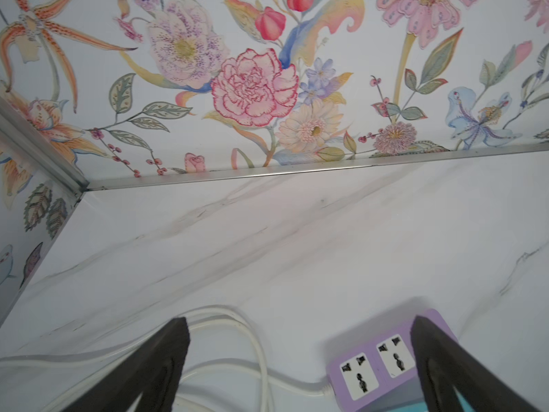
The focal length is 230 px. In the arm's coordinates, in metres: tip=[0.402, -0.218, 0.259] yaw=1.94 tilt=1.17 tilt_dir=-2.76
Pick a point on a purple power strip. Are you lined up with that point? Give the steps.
Purple power strip: at (377, 365)
Where the gripper would land, going straight down: (306, 381)
Offset right in the picture ≈ 0.082 m
Offset up in the picture ≈ 0.011 m
Picture right, in the arm's axes = (cos(yaw), sin(yaw)) = (cos(1.94), sin(1.94)) = (-0.361, 0.933)
Picture up, in the arm's axes = (-sin(yaw), cos(yaw)) = (-0.933, -0.361)
Move = offset right · picture right + offset up · picture up = 0.082 · (-0.361, 0.933) + 0.011 · (-0.933, -0.361) = (-0.040, 0.073) m
Goal = tip + move = (0.402, -0.218) + (-0.040, 0.073) = (0.362, -0.145) m
Distance to move = √((-0.040)² + 0.073²) = 0.083 m
Lined up (within 0.02 m)? 0.083 ≥ 0.02, so no
